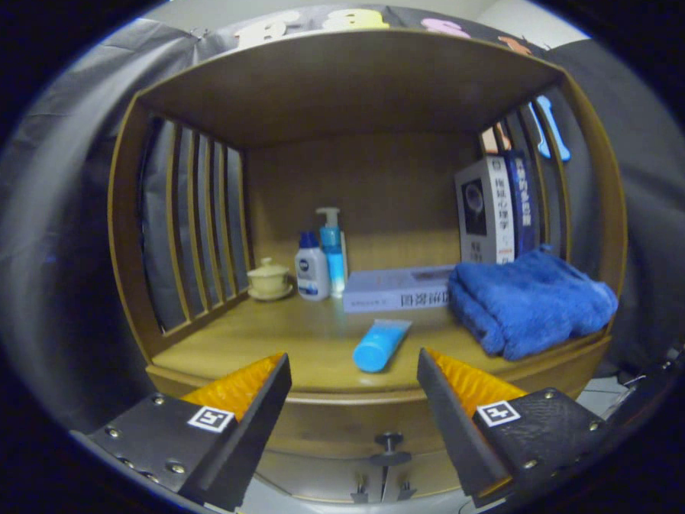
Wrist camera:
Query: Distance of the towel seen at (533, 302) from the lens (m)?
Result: Somewhere near 0.169 meters.
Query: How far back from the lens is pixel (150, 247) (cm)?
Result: The depth is 53.4 centimeters.
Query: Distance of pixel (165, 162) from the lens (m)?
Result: Estimated at 0.524 meters.
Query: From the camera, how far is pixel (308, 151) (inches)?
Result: About 19.0 inches.
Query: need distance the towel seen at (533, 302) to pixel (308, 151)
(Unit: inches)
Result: Approximately 19.5 inches.
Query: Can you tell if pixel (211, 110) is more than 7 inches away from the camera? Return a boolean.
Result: True
